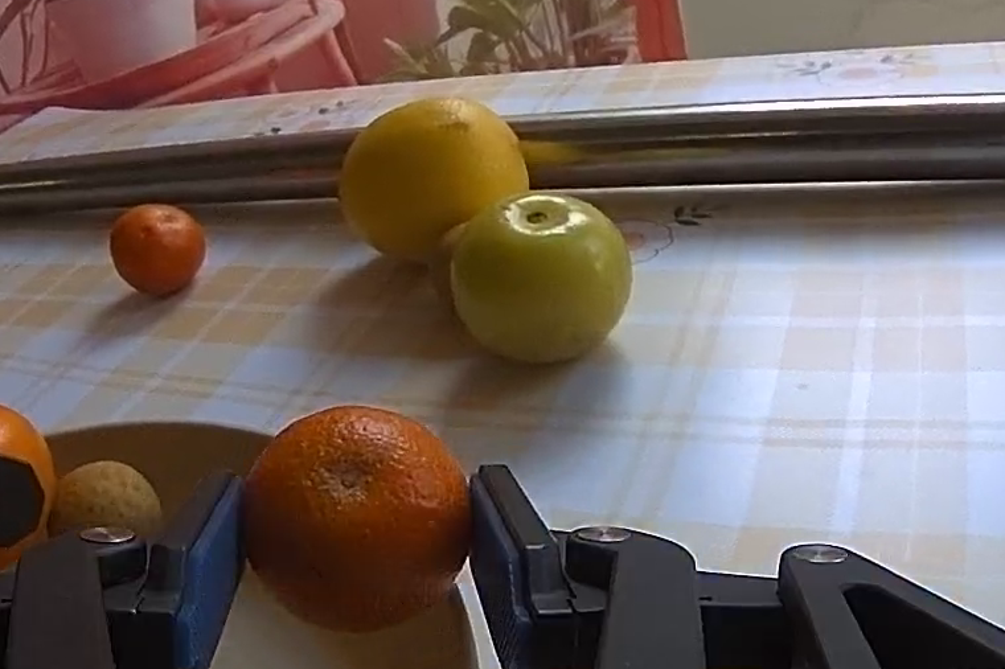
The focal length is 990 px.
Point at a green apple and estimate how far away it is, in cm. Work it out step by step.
Location: (537, 269)
Endpoints: (450, 278), (631, 278)
Size in the image = 631 − 450 = 181 px
True size ≈ 4.8 cm
Distance from the camera = focal length × true size / size in the image = 990 × 4.8 / 181 = 26.3 cm
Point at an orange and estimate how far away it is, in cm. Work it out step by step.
Location: (353, 507)
Endpoints: (356, 406), (356, 631)
Size in the image = 631 − 406 = 225 px
True size ≈ 3.2 cm
Distance from the camera = focal length × true size / size in the image = 990 × 3.2 / 225 = 14.1 cm
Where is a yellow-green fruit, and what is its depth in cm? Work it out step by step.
Location: (427, 167)
Endpoints: (350, 227), (500, 119)
Size in the image = √((500 − 350)² + (227 − 119)²) = 185 px
True size ≈ 6.0 cm
Distance from the camera = focal length × true size / size in the image = 990 × 6.0 / 185 = 32.1 cm
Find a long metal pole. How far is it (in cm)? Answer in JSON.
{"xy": [927, 138], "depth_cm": 27.3}
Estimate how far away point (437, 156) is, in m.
0.305
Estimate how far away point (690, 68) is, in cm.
45.5
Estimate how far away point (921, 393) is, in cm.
20.6
